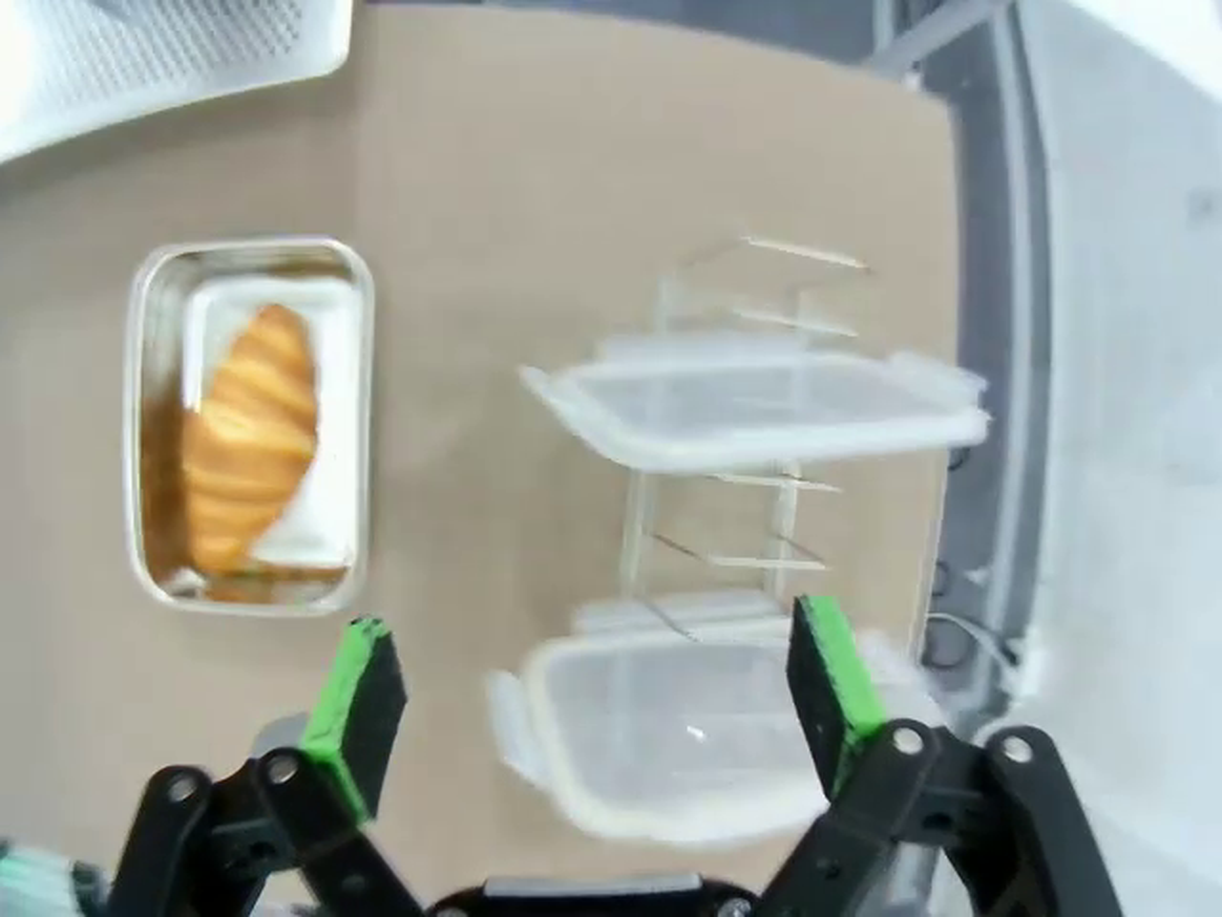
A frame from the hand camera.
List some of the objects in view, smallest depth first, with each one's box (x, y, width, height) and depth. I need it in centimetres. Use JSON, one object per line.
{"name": "croissant", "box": [181, 304, 136, 271], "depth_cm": 31.1}
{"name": "clear plastic lid", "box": [489, 615, 452, 231], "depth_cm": 31.3}
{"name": "metal rectangular tray", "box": [124, 237, 250, 380], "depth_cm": 33.6}
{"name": "white wire rack", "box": [619, 235, 254, 365], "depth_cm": 40.2}

